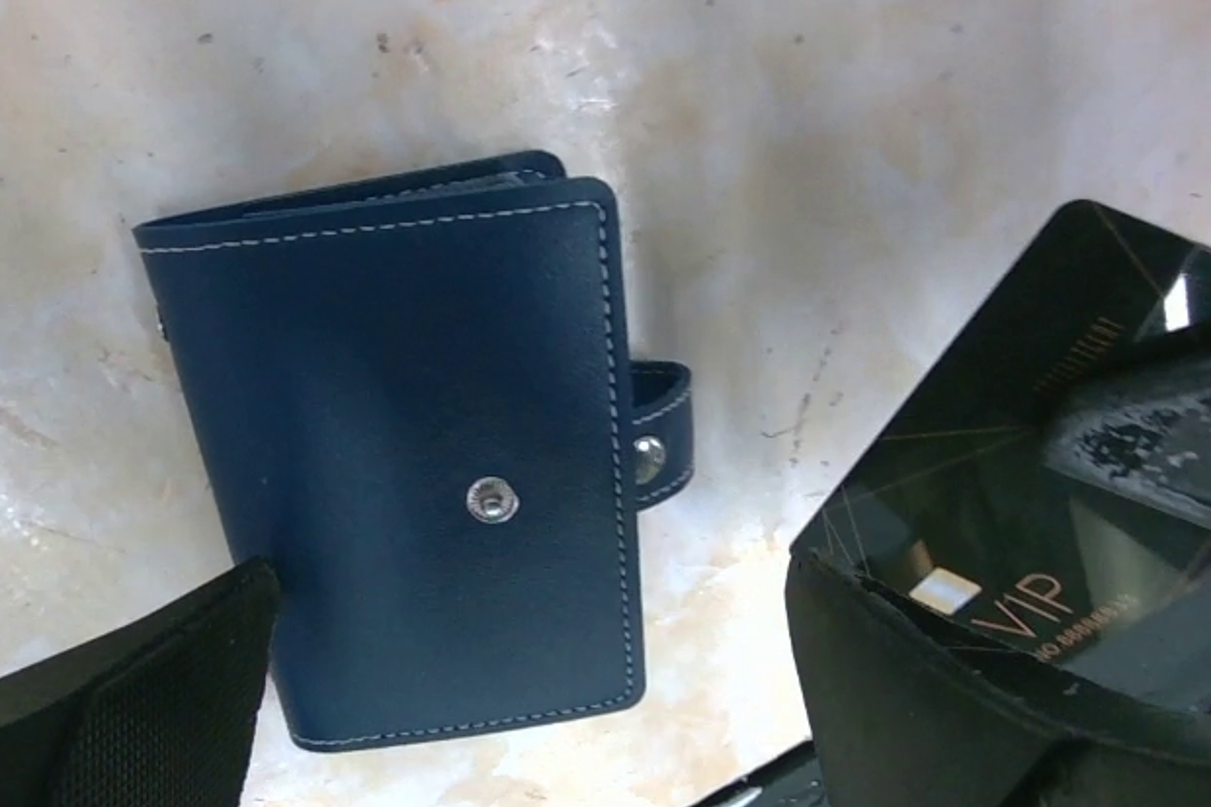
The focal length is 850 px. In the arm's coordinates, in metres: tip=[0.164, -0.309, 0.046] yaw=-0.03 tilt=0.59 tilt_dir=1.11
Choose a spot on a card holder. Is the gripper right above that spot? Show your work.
Card holder: at (446, 442)
Going straight down, the gripper lands at: (529, 558)
Gap right in the picture ≈ -0.014 m
Gap up in the picture ≈ 0.023 m
Picture right, in the arm's axes = (cos(yaw), sin(yaw)) = (cos(-0.03), sin(-0.03)) = (1.000, -0.030)
Picture up, in the arm's axes = (-sin(yaw), cos(yaw)) = (0.030, 1.000)
Move = gap right × picture right + gap up × picture up = -0.014 × (1.000, -0.030) + 0.023 × (0.030, 1.000) = (-0.013, 0.023) m
Target = tip + move = (0.164, -0.309) + (-0.013, 0.023) = (0.151, -0.286) m
Length of the move = √((-0.013)² + 0.023²) = 0.026 m
Lined up (within 0.02 m)? 0.026 ≥ 0.02, so no
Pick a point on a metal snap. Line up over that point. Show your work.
Metal snap: at (491, 499)
Going straight down, the gripper lands at: (529, 558)
Gap right in the picture ≈ -0.006 m
Gap up in the picture ≈ 0.012 m
Picture right, in the arm's axes = (cos(yaw), sin(yaw)) = (cos(-0.03), sin(-0.03)) = (1.000, -0.030)
Picture up, in the arm's axes = (-sin(yaw), cos(yaw)) = (0.030, 1.000)
Move = gap right × picture right + gap up × picture up = -0.006 × (1.000, -0.030) + 0.012 × (0.030, 1.000) = (-0.006, 0.012) m
Target = tip + move = (0.164, -0.309) + (-0.006, 0.012) = (0.158, -0.297) m
Length of the move = √((-0.006)² + 0.012²) = 0.013 m
Lined up already (within 0.02 m)? 0.013 < 0.02, so yes
